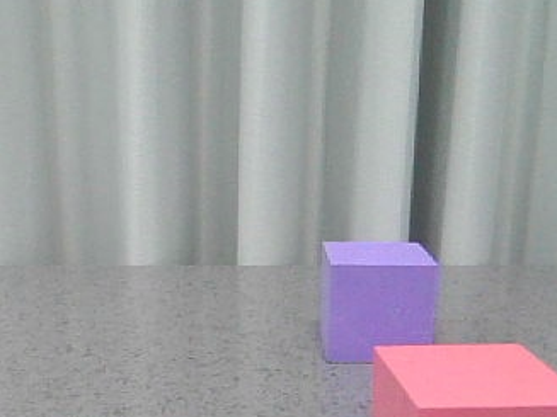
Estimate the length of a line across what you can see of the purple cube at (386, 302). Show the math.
Real size ≈ 6.5 cm
Edges: (322, 302), (436, 302)
Apparent size = 436 - 322 = 114 px
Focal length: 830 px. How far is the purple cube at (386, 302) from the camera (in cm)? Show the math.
Distance from the camera = focal length × real size / apparent size = 830 × 6.5 / 114 = 47.3 cm
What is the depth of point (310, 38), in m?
0.703
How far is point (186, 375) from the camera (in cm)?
47.4
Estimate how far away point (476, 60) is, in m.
0.678
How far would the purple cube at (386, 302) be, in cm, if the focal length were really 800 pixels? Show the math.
Distance from the camera = focal length × real size / apparent size = 800 × 6.5 / 114 = 45.6 cm
